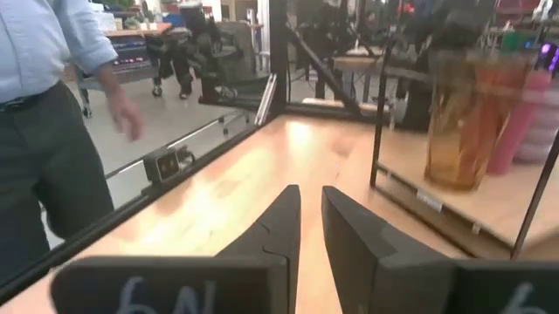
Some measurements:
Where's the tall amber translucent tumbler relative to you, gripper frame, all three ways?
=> Seen from the gripper's frame, the fingertips reach the tall amber translucent tumbler by moving 201 millimeters right, 29 millimeters up and 210 millimeters forward.
